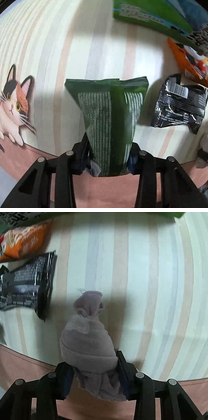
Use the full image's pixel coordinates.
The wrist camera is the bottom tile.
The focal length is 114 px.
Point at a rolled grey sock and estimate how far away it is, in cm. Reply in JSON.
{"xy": [88, 343], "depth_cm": 9.0}
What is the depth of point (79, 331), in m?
0.092
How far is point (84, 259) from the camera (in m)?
0.097
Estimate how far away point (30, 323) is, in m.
0.130
